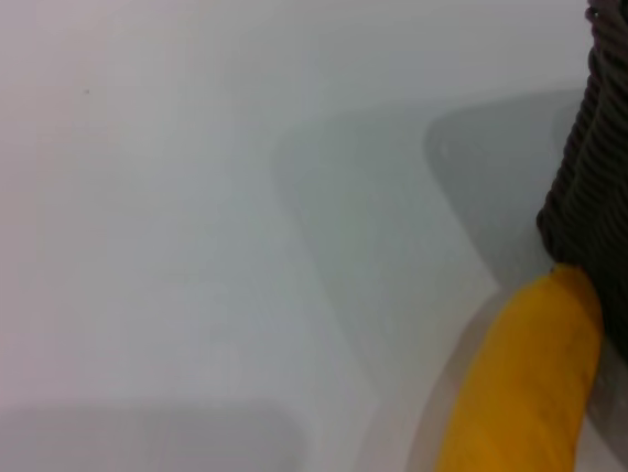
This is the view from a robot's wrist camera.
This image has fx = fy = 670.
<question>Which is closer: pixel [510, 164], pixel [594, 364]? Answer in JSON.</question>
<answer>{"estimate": "pixel [594, 364]"}</answer>
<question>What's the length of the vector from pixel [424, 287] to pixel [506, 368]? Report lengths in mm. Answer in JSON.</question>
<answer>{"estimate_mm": 58}</answer>
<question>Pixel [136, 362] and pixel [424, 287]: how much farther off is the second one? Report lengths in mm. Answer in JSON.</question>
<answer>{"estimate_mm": 43}</answer>
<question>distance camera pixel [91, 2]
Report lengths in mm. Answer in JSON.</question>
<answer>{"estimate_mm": 323}</answer>
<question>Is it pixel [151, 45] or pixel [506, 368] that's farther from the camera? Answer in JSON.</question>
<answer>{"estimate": "pixel [151, 45]"}</answer>
